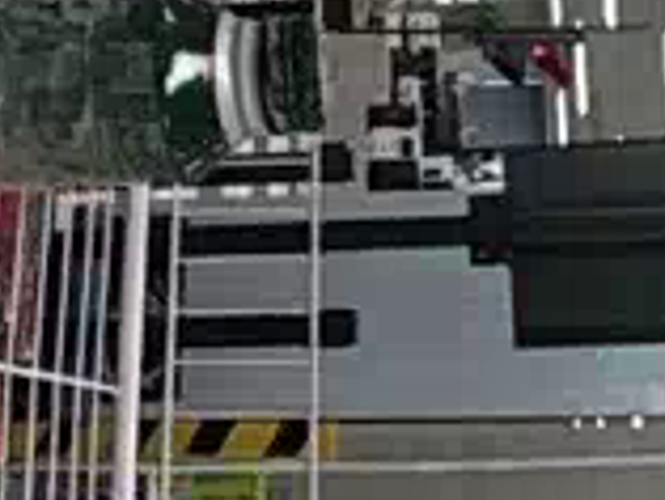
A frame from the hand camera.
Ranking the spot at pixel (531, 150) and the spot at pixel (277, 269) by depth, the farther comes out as the spot at pixel (277, 269).
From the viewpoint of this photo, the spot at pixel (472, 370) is two hundred seventeen centimetres away.
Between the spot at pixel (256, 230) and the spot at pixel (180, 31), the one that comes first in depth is the spot at pixel (180, 31).
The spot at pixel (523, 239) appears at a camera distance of one hundred thirty-nine centimetres.
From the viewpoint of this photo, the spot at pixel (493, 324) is two hundred nineteen centimetres away.
